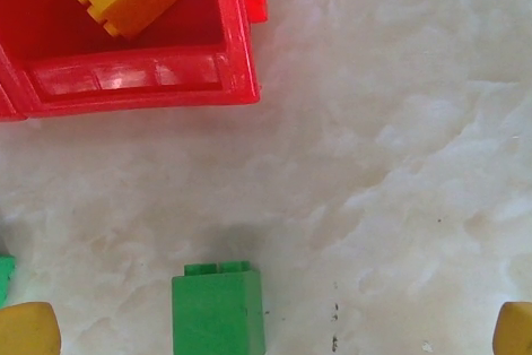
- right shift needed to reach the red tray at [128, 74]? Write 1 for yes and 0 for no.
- 0
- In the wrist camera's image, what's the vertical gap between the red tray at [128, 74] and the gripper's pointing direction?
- 1.9 centimetres up.
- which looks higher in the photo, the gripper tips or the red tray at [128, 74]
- The red tray at [128, 74].
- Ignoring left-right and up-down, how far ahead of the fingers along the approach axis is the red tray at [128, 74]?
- About 13.0 centimetres.
